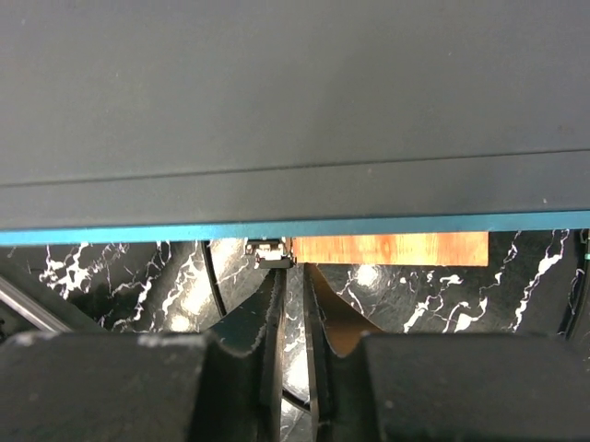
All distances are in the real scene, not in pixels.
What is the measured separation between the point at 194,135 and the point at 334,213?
0.049m

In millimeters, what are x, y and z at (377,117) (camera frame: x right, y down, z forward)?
(22, -30, 102)

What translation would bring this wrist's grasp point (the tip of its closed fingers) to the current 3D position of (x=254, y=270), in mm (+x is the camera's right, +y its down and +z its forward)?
(-50, 35, 283)

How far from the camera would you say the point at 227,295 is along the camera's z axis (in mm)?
437

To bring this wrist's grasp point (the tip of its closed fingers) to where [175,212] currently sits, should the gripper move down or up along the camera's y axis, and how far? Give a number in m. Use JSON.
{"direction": "up", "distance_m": 0.023}

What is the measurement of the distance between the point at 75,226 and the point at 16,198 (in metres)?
0.025

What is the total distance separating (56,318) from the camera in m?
0.468

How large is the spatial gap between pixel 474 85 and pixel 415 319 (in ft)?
1.155

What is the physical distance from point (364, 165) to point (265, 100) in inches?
1.39

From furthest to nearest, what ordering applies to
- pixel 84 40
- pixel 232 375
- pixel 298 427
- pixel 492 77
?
1. pixel 298 427
2. pixel 84 40
3. pixel 492 77
4. pixel 232 375

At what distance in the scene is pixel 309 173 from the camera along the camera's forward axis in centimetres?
10.5

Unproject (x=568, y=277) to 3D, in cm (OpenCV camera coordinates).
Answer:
(29.1, 5.7, 38.5)

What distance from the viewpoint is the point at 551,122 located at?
9.4cm

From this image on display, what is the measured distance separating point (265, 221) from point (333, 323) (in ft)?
0.121

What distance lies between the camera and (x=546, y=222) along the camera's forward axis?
95mm

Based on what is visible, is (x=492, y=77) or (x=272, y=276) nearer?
(x=492, y=77)

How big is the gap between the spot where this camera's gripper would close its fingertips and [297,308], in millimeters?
287

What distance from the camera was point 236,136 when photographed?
0.108 m

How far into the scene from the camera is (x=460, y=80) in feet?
0.322

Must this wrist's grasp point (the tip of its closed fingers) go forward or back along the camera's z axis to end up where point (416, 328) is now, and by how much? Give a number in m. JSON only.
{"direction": "forward", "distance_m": 0.258}

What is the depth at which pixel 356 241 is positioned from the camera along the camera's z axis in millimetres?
403

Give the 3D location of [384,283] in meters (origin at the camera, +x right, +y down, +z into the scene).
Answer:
(0.098, 0.066, 0.411)

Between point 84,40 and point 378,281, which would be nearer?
point 84,40

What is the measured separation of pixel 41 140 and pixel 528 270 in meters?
0.440

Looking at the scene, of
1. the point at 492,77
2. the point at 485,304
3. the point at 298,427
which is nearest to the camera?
the point at 492,77

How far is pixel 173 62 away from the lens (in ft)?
0.368

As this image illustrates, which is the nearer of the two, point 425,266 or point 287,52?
point 287,52
